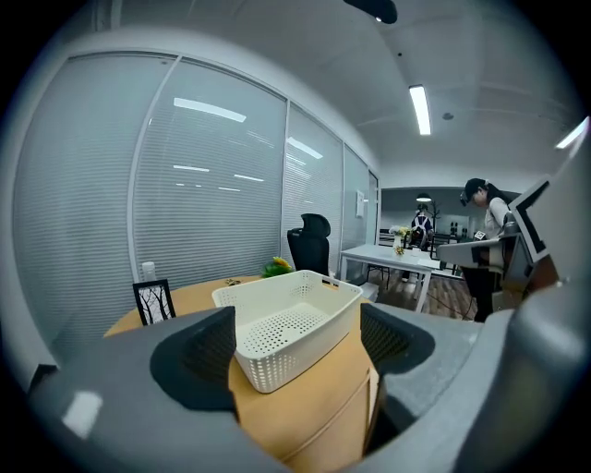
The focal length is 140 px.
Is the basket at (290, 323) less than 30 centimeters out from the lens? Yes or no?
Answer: No.
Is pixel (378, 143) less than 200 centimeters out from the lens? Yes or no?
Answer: No.
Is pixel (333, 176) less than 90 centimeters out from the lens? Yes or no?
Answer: No.
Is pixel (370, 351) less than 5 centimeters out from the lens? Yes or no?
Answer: No.
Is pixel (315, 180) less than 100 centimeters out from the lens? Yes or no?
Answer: No.
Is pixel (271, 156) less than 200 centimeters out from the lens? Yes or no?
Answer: Yes.
